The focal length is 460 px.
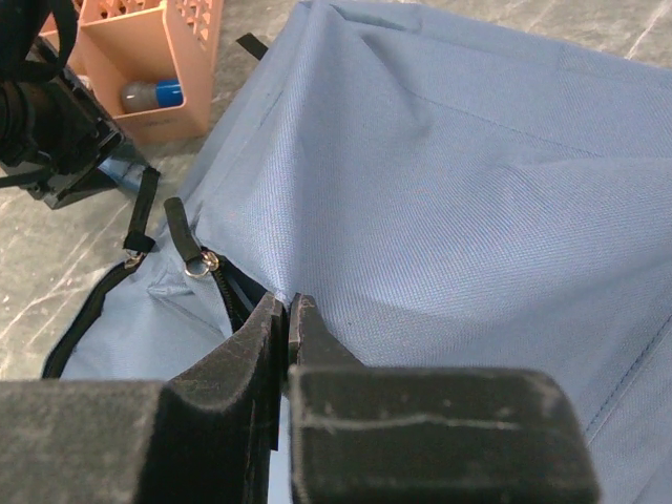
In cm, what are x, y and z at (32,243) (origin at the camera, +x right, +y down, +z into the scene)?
(-28.8, -0.8, 41.2)

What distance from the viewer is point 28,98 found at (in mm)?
269

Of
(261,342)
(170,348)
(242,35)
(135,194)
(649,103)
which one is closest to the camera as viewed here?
(261,342)

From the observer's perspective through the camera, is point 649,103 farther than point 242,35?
No

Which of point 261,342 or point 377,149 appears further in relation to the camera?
point 377,149

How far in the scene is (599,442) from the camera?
9.93 inches

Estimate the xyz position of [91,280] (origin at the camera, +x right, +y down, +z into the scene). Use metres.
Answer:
(-0.213, 0.025, 0.383)

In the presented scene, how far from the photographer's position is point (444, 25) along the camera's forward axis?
1.141ft

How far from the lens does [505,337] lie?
0.799ft

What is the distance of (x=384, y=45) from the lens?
1.092 ft

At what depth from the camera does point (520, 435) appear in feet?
0.104

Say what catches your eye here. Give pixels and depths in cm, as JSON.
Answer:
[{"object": "student bag", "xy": [507, 177], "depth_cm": 27.3}]

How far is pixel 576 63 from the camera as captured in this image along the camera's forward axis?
0.333m

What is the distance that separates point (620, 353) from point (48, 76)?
0.395 metres

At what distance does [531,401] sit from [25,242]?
19.33 inches

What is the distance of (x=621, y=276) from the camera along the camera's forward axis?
258 millimetres

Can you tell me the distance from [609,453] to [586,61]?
259 millimetres

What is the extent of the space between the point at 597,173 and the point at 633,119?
75mm
